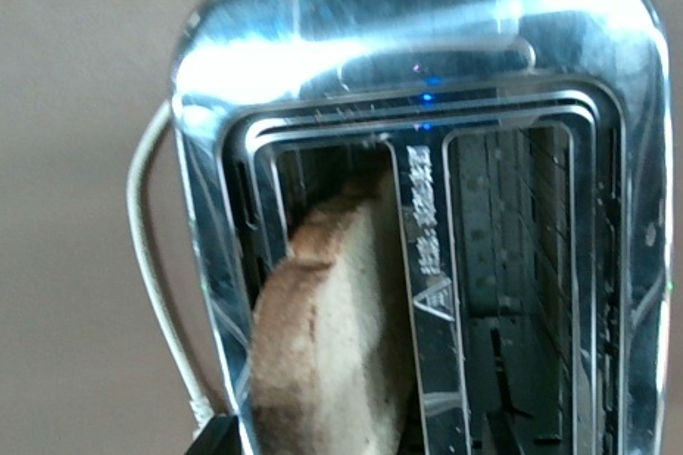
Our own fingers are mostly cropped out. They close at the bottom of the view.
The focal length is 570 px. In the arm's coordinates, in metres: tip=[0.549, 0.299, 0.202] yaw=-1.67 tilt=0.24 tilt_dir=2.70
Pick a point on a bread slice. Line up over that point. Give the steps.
Bread slice: pixel (330, 349)
Going straight down, the gripper lands at: (373, 390)
Offset right in the picture ≈ -0.009 m
Offset up in the picture ≈ 0.026 m
Picture right, in the arm's axes = (cos(yaw), sin(yaw)) = (cos(-1.67), sin(-1.67)) = (-0.099, -0.995)
Picture up, in the arm's axes = (-sin(yaw), cos(yaw)) = (0.995, -0.099)
Move = offset right × picture right + offset up × picture up = -0.009 × (-0.099, -0.995) + 0.026 × (0.995, -0.099) = (0.027, 0.006) m
New position = tip + move = (0.549, 0.299) + (0.027, 0.006) = (0.576, 0.305) m
Distance to move = √(0.027² + 0.006²) = 0.028 m
Lined up to begin with (within 0.02 m)? 0.028 ≥ 0.02, so no
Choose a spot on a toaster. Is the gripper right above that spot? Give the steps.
Toaster: pixel (490, 61)
Going straight down, the gripper lands at: (373, 390)
Offset right in the picture ≈ 0.035 m
Offset up in the picture ≈ 0.103 m
Picture right, in the arm's axes = (cos(yaw), sin(yaw)) = (cos(-1.67), sin(-1.67)) = (-0.099, -0.995)
Picture up, in the arm's axes = (-sin(yaw), cos(yaw)) = (0.995, -0.099)
Move = offset right × picture right + offset up × picture up = 0.035 × (-0.099, -0.995) + 0.103 × (0.995, -0.099) = (0.099, -0.045) m
New position = tip + move = (0.549, 0.299) + (0.099, -0.045) = (0.648, 0.254) m
Distance to move = √(0.099² + (-0.045)²) = 0.109 m
Lined up (within 0.02 m)? 0.109 ≥ 0.02, so no
